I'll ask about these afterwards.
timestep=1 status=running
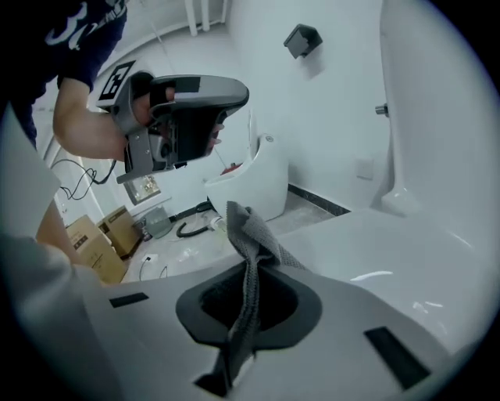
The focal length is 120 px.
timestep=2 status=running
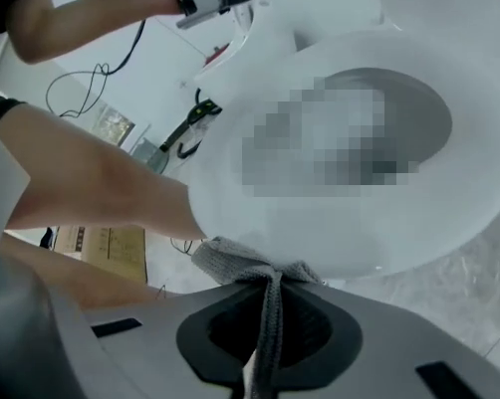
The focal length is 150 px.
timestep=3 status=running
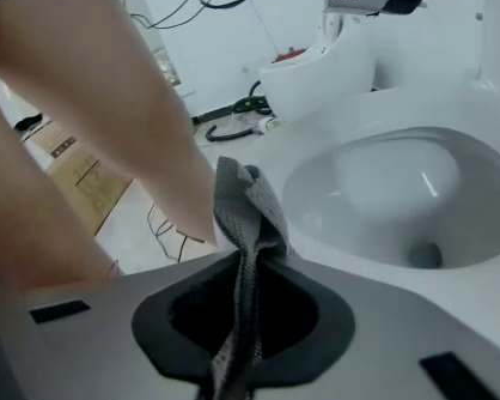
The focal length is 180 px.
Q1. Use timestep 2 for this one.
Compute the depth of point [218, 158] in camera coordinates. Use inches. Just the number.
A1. 8.2

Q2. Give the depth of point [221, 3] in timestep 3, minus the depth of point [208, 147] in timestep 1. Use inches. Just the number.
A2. 31.8

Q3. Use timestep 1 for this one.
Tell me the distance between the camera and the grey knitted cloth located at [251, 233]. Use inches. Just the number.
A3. 4.1

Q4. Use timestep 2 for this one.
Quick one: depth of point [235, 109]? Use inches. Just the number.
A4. 9.2

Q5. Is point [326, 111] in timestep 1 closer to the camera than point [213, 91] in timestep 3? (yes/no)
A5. Yes

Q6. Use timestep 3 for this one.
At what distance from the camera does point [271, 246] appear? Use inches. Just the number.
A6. 4.3

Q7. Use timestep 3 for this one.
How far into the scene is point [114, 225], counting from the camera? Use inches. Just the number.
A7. 35.7

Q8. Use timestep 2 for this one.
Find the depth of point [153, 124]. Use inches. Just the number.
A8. 57.0

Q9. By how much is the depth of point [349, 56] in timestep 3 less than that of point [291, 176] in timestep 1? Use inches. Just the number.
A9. 22.4

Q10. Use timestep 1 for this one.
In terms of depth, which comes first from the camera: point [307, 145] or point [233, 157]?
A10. point [307, 145]

